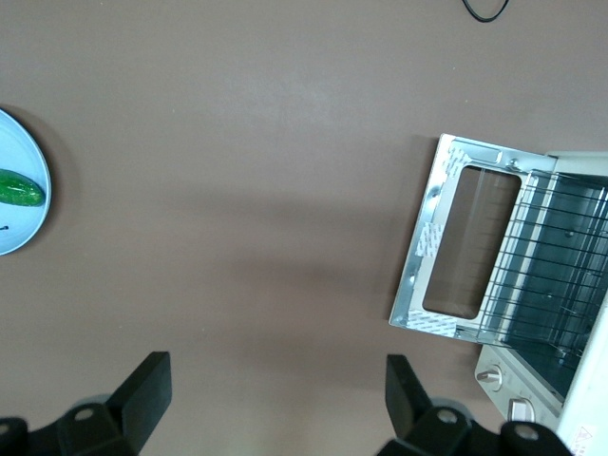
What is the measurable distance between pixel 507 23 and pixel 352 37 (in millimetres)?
217

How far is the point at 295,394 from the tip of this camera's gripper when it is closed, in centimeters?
51.6

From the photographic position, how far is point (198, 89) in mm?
514

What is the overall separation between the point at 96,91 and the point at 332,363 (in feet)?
1.790

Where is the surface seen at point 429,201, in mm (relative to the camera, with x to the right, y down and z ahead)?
(172, -38, 519)

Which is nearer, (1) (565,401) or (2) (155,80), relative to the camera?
(1) (565,401)

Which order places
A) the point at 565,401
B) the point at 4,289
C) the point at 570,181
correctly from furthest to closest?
the point at 4,289 → the point at 570,181 → the point at 565,401

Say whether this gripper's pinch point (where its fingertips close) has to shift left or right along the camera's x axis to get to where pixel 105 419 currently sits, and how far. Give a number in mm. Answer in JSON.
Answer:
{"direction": "left", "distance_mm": 43}

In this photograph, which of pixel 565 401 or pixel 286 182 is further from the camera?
pixel 286 182

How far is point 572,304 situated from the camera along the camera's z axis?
0.546 meters

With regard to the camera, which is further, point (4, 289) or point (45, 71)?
point (4, 289)

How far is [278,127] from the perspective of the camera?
527 mm

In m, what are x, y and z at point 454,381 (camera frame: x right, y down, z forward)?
(0.249, 0.260, 0.619)

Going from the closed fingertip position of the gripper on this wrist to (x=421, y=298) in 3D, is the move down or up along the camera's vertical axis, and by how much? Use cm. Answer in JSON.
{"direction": "down", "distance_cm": 5.2}

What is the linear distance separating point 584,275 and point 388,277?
0.935 feet

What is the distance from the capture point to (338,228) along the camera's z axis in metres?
0.560

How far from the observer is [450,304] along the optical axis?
58.9 cm

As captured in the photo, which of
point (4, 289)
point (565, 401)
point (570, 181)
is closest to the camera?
point (565, 401)

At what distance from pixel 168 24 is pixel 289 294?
42.5 centimetres

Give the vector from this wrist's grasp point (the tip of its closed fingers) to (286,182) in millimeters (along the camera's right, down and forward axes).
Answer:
(-23, -121, 389)

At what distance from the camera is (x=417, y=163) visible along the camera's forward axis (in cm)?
54.2

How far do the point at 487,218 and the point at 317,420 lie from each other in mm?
438

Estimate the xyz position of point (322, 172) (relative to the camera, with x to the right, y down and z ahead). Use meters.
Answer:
(0.021, -0.083, 0.542)

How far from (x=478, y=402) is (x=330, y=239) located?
39.1cm

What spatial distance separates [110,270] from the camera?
56.6 centimetres

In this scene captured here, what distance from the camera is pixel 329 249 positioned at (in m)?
0.567

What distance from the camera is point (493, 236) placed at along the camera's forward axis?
56.6 centimetres
